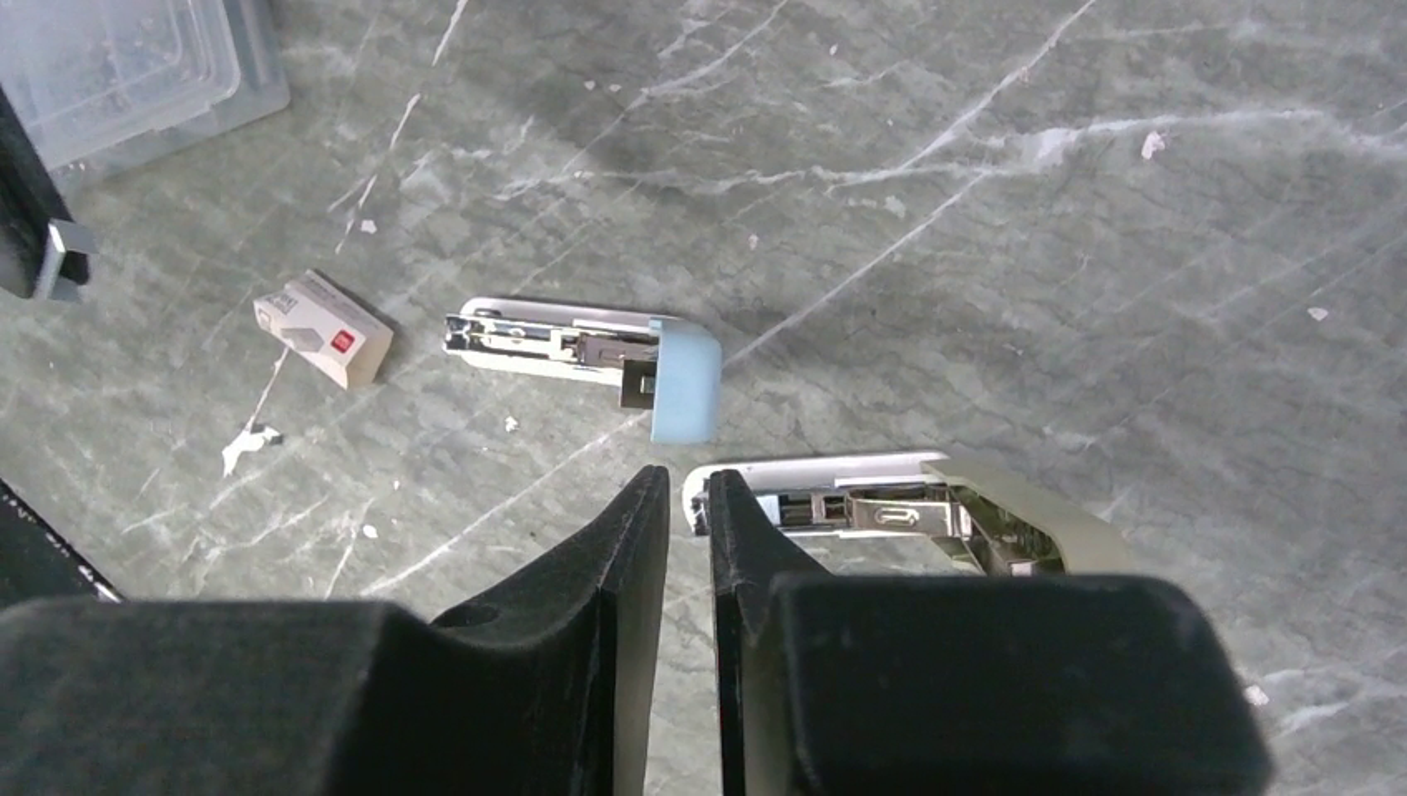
real length of the box @ (309, 314): 5.3 cm
viewer distance to the box @ (309, 314): 31.4 cm
estimated width of the box @ (309, 314): 3.3 cm
